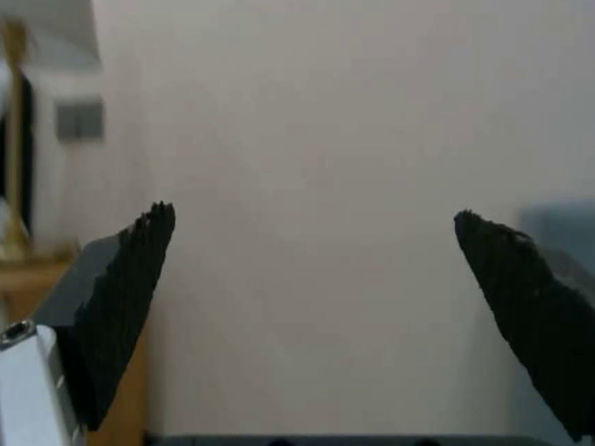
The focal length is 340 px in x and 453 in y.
nearer to lens (the surface at <347, 386> / the surface at <581, 138>) - the surface at <581, 138>
measured depth of the surface at <363, 100> - 73.1 cm
est. distance the surface at <581, 138> to the surface at <503, 27> - 20.5 cm
the surface at <402, 366> camera range - 72.0 cm
point-to-point distance the surface at <444, 101>–the surface at <363, 100> - 16.1 cm
